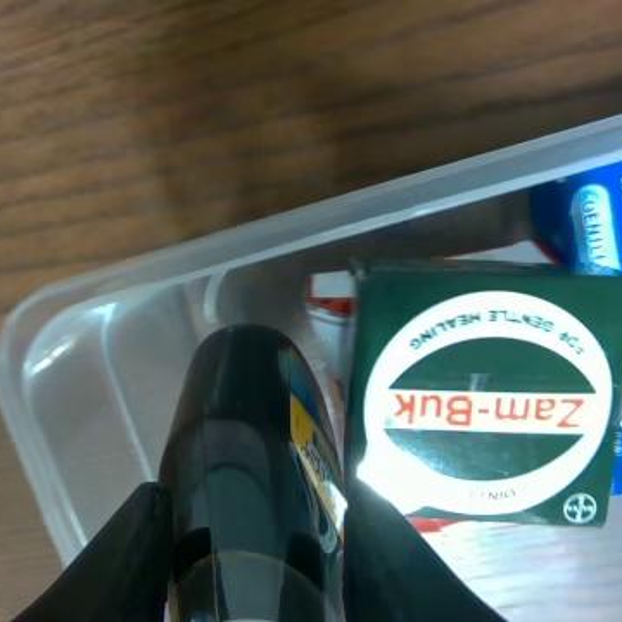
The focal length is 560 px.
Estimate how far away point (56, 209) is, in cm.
20.2
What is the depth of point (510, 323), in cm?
12.4
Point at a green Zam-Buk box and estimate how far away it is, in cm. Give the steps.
Location: (488, 386)
Endpoints: (483, 519), (500, 266)
Size in the image = √((500 − 483)² + (519 − 266)²) = 254 px
Real size ≈ 6.2 cm
Depth = focal length × real size / size in the image = 560 × 6.2 / 254 = 13.7 cm
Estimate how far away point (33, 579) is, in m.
0.251
